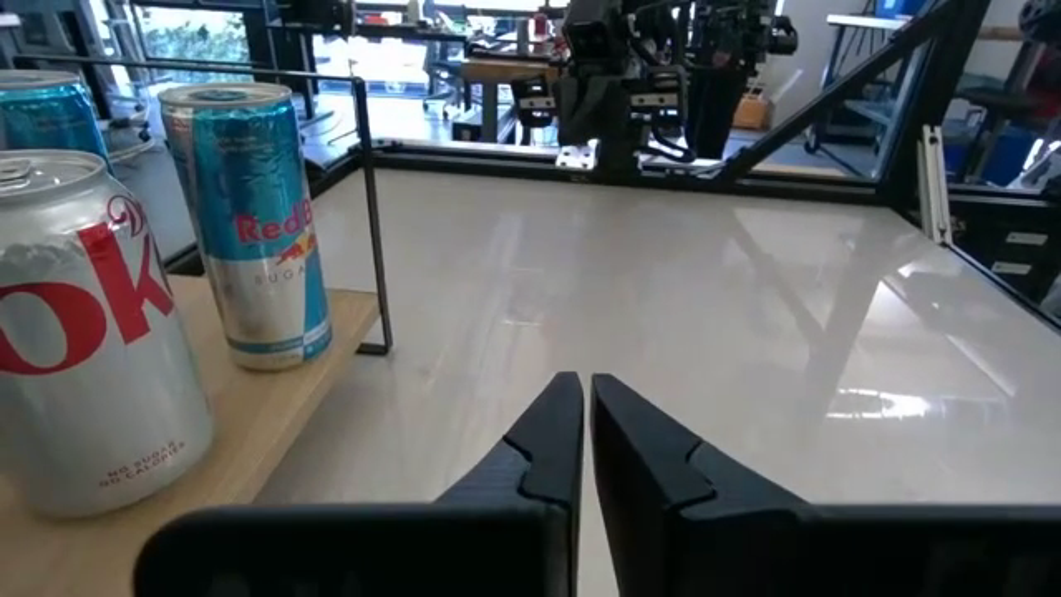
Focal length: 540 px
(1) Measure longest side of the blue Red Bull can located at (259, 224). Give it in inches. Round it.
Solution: 5
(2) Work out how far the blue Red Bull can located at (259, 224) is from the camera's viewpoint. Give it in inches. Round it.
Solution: 9
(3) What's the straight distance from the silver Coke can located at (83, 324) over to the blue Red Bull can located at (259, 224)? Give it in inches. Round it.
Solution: 3
